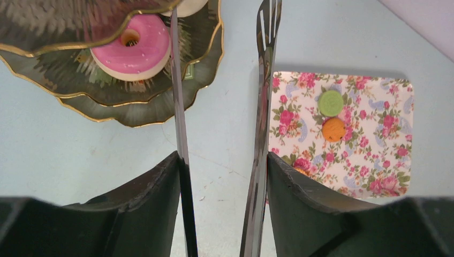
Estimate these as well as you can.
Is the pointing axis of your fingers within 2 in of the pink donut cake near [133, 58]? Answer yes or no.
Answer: No
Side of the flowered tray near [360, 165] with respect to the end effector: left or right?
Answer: Right
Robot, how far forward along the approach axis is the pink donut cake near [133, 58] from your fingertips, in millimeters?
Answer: Roughly 89 mm
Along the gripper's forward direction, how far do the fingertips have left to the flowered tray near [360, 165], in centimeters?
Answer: Roughly 12.9 cm
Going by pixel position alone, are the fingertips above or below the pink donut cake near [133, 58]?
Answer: Below
